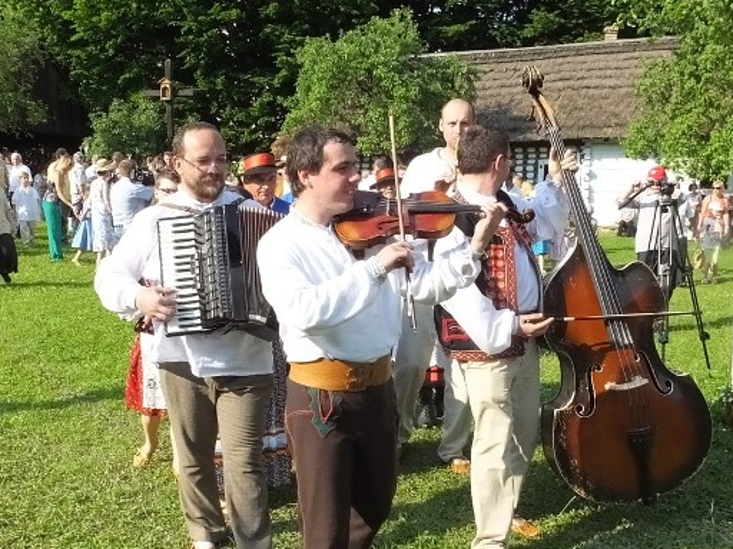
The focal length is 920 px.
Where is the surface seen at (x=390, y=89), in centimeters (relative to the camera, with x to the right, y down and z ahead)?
(49, -395, 1999)

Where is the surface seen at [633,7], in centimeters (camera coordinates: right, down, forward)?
(208, -208, 743)

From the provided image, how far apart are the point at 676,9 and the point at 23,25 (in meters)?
27.6

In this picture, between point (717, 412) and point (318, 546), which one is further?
point (717, 412)

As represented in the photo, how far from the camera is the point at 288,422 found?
131 inches

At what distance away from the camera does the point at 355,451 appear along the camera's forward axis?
10.8ft

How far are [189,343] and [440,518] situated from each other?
1.72m

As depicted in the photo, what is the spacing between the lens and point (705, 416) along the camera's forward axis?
15.1 ft

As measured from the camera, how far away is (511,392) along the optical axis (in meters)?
4.17

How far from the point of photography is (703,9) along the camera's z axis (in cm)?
639

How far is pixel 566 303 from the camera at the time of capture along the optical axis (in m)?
4.33

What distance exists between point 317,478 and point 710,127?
1748 centimetres

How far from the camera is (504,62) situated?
28.4 m

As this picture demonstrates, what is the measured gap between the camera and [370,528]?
359 cm

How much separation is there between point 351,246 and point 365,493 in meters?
0.95

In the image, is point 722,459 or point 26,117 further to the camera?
point 26,117

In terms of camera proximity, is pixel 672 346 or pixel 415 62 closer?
pixel 672 346

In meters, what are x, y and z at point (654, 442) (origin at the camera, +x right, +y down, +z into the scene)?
(1.40, 0.82, 4.46)

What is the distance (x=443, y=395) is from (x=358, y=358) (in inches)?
127

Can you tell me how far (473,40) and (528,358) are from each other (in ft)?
104

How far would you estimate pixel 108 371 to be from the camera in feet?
25.7

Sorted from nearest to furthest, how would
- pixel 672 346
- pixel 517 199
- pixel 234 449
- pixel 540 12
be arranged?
pixel 234 449 < pixel 517 199 < pixel 672 346 < pixel 540 12

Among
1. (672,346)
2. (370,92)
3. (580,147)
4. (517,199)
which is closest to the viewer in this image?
(517,199)
